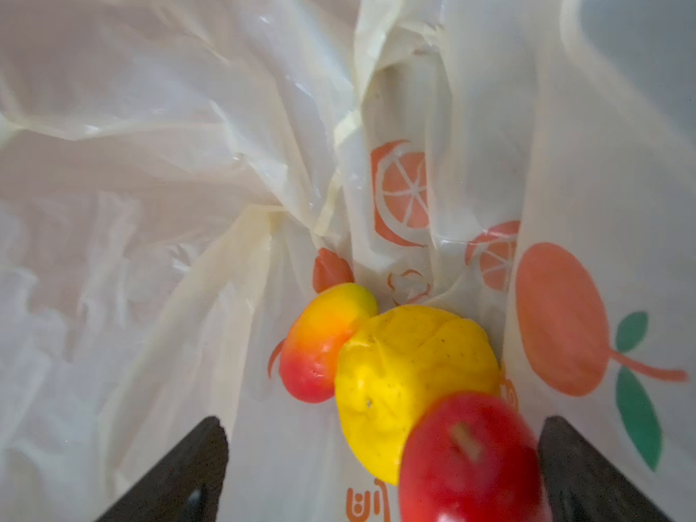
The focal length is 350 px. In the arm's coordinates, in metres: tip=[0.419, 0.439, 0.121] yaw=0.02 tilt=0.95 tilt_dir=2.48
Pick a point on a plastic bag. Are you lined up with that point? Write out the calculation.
Plastic bag: pixel (198, 118)
Going straight down, the gripper lands at: (445, 406)
Gap right in the picture ≈ -0.116 m
Gap up in the picture ≈ 0.110 m
Picture right, in the arm's axes = (cos(yaw), sin(yaw)) = (cos(0.02), sin(0.02)) = (1.000, 0.020)
Picture up, in the arm's axes = (-sin(yaw), cos(yaw)) = (-0.020, 1.000)
Move = gap right * picture right + gap up * picture up = -0.116 * (1.000, 0.020) + 0.110 * (-0.020, 1.000) = (-0.118, 0.108) m
Goal = tip + move = (0.419, 0.439) + (-0.118, 0.108) = (0.301, 0.547) m
Length of the move = sqrt((-0.118)^2 + 0.108^2) = 0.160 m
Lined up (within 0.02 m)? 0.160 >= 0.02, so no
